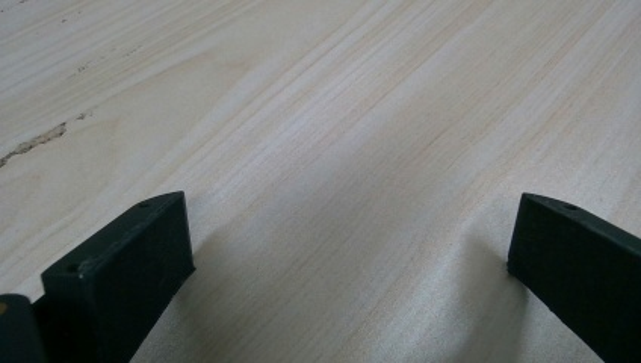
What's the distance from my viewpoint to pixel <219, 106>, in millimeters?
125

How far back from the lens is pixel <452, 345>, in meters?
0.089

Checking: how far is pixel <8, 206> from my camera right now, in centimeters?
10.6

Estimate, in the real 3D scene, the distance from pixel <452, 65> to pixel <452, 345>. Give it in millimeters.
105

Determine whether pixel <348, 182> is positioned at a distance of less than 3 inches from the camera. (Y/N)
N

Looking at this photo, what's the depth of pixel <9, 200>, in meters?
0.107

